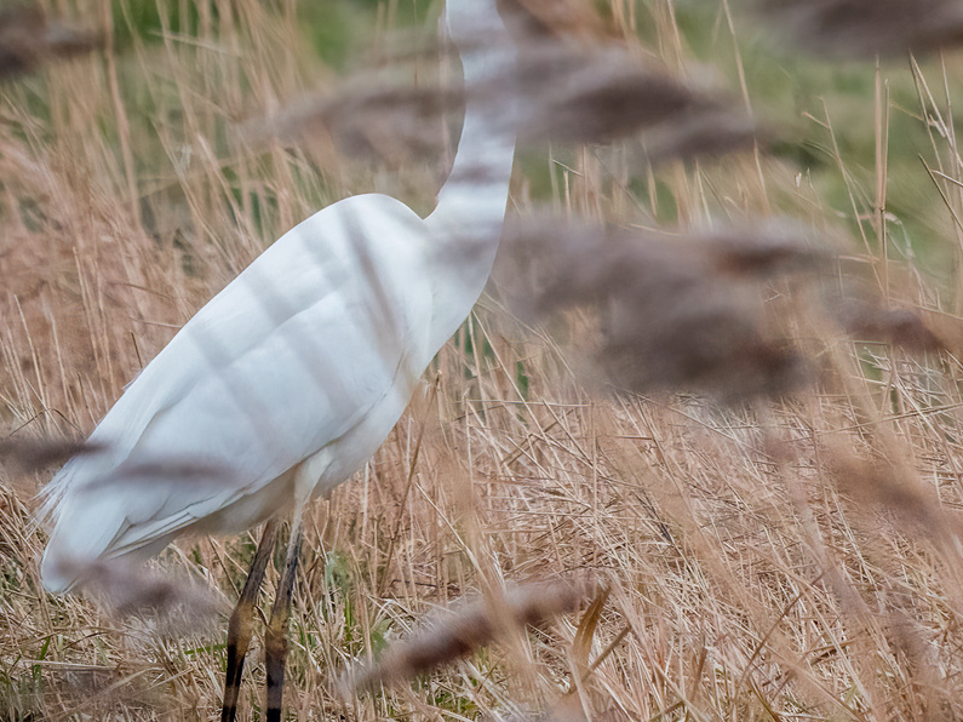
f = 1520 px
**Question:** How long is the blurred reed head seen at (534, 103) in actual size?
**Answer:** I'd put the blurred reed head seen at (534, 103) at 9.1 inches.

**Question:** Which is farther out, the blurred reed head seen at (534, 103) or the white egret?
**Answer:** The white egret sits farther back.

